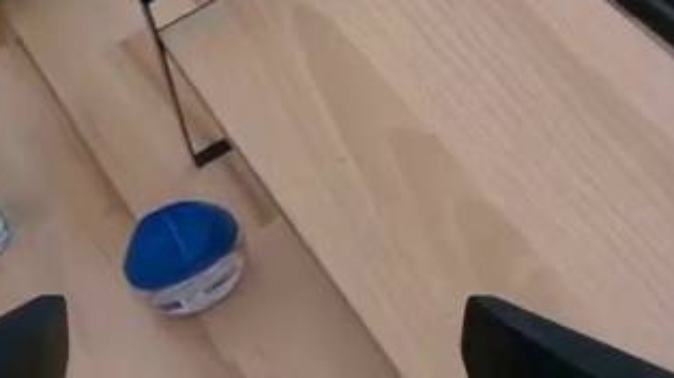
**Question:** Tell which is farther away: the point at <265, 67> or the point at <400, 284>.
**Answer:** The point at <265, 67>

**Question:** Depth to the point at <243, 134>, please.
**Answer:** 0.343 m

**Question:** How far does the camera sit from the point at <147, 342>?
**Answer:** 0.442 m

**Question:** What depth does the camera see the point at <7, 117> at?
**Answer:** 0.516 m

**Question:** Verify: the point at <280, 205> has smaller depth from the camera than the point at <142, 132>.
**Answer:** Yes

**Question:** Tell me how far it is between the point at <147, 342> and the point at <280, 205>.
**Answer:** 0.177 m

